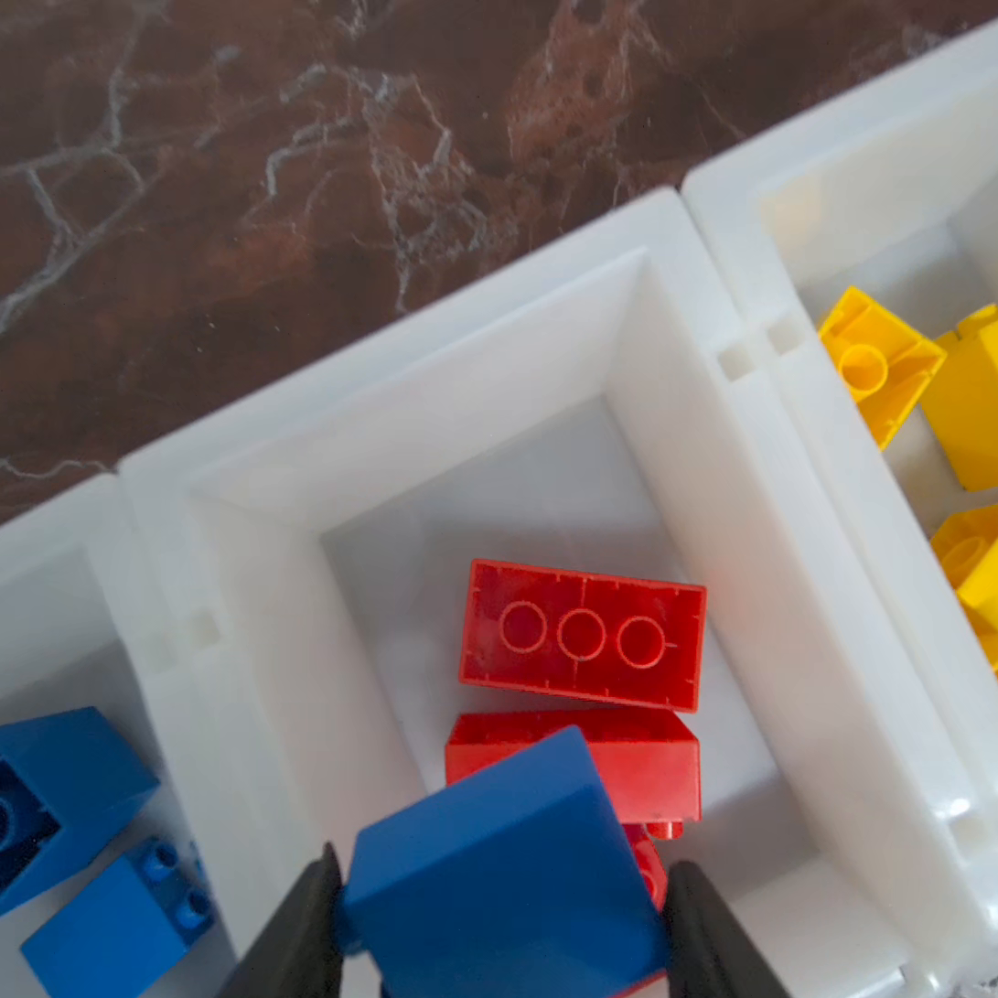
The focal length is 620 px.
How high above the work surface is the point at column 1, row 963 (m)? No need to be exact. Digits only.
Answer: 0.02
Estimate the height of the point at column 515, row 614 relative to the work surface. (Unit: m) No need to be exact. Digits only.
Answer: 0.02
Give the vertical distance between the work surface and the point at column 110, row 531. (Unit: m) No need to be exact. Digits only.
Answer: 0.08
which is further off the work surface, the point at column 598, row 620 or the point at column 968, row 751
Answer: point at column 968, row 751
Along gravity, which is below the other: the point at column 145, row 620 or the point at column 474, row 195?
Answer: point at column 474, row 195
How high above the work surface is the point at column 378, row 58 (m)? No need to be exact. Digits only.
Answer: 0.00
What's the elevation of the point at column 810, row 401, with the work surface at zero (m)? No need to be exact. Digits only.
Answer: 0.08
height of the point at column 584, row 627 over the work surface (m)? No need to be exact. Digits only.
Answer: 0.02
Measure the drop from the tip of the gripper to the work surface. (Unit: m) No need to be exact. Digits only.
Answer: 0.10
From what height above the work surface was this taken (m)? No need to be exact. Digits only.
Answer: 0.19
